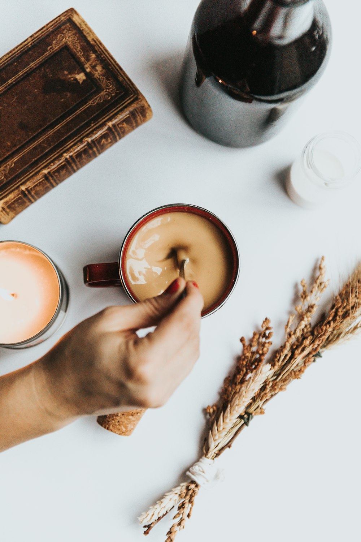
The red ceramic mug measures 8.5cm across.
The breadth of the white twine tie is about 2.3cm.
The white twine tie is at a depth of 45.5cm.
